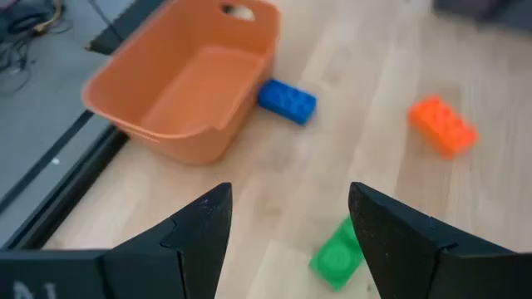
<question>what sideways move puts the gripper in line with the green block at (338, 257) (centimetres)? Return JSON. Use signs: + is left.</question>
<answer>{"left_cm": -4.4}</answer>
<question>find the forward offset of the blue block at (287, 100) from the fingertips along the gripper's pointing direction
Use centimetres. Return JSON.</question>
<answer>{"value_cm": 21.2}</answer>
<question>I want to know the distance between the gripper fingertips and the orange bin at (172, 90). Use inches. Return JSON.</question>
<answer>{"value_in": 11.7}</answer>
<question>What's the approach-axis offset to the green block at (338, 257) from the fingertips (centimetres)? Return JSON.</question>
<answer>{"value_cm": 7.2}</answer>
